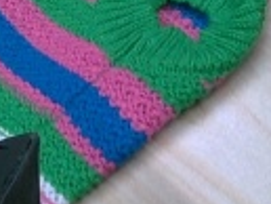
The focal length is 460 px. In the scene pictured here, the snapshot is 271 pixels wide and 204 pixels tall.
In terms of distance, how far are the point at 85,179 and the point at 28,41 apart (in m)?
0.068

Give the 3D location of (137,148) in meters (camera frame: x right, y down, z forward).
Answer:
(0.001, 0.016, 0.155)

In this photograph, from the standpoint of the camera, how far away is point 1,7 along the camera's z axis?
194 millimetres

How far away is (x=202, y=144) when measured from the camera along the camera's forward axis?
159 millimetres

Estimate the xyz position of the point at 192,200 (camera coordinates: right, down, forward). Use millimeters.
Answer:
(19, 33, 149)

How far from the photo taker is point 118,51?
17.1 centimetres

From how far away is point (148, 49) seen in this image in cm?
17.0

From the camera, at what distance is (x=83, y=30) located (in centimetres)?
18.1

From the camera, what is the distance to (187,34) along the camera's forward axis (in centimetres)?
17.4

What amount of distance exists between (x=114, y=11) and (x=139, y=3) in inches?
0.41

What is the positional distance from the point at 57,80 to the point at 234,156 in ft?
0.229

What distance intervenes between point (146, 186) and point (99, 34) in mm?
61

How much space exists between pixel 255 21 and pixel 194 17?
26 mm

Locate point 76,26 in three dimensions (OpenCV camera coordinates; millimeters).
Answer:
(-24, -30, 184)

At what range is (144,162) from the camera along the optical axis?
159 millimetres

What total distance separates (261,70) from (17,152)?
0.108m

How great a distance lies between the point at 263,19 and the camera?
16.7 centimetres

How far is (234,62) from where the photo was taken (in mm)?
161
